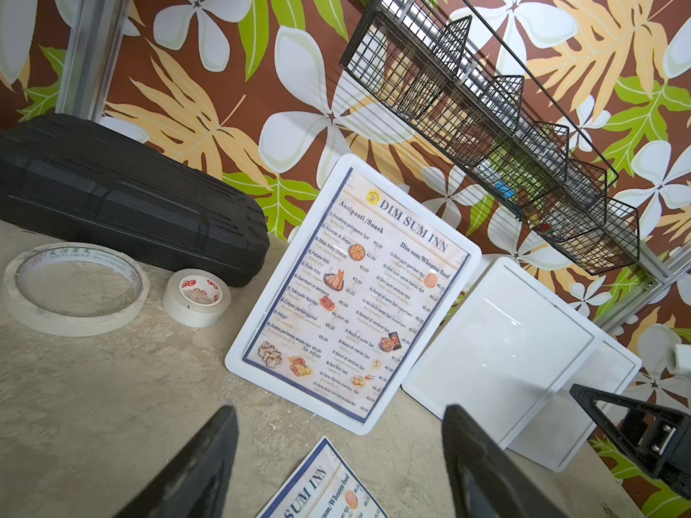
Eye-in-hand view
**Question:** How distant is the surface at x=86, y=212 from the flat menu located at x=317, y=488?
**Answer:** ~30.4 cm

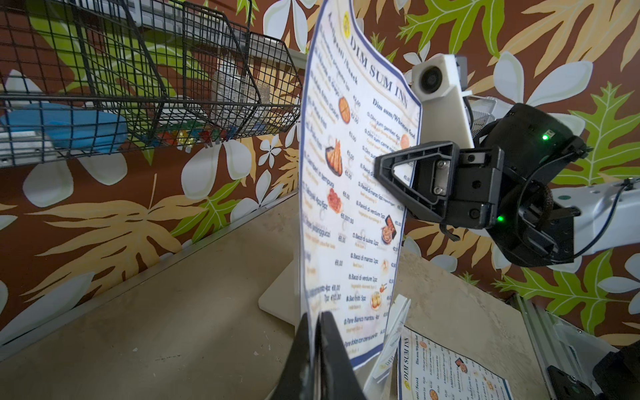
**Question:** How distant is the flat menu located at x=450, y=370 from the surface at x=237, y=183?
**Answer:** ~57.6 cm

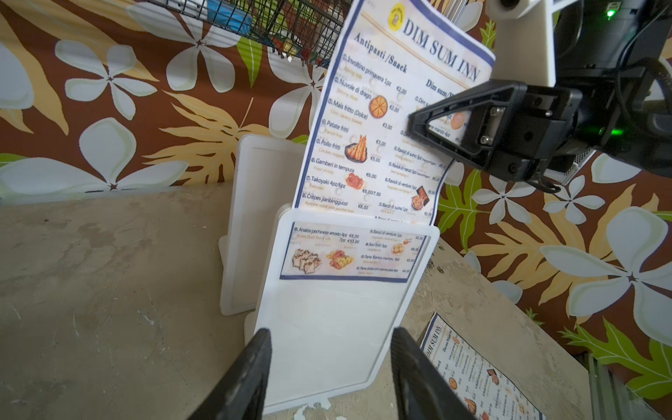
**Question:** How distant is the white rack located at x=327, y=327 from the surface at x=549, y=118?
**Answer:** ~24.5 cm

